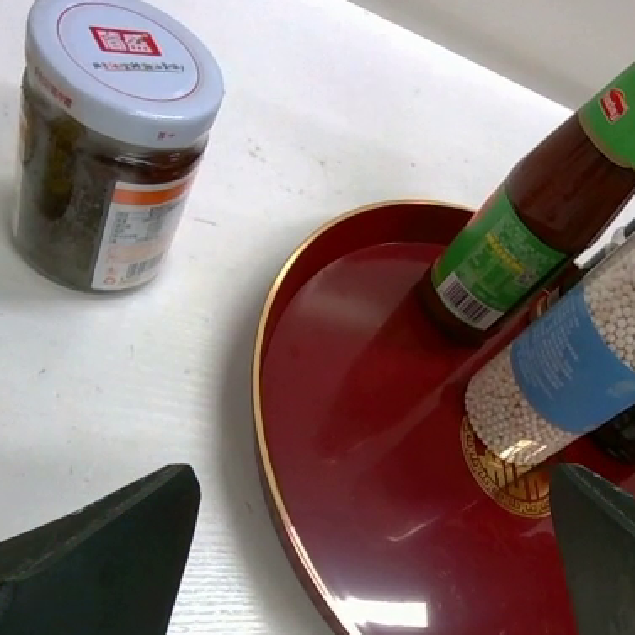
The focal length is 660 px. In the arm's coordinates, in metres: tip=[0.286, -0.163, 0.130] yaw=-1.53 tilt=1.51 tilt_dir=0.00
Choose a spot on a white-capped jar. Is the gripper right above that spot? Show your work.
White-capped jar: pixel (122, 85)
Where the gripper would land: (212, 621)
Error right in the picture ~ -0.081 m
Error up in the picture ~ 0.128 m
Picture right, in the arm's axes = (cos(yaw), sin(yaw)) = (cos(-1.53), sin(-1.53)) = (0.041, -0.999)
Picture up, in the arm's axes = (-sin(yaw), cos(yaw)) = (0.999, 0.041)
Move = error right * picture right + error up * picture up = -0.081 * (0.041, -0.999) + 0.128 * (0.999, 0.041) = (0.125, 0.086) m
Target = tip + move = (0.286, -0.163) + (0.125, 0.086) = (0.411, -0.077) m
Distance to move = sqrt(0.125**2 + 0.086**2) = 0.152 m
Lined up (within 0.02 m)? 0.152 >= 0.02, so no
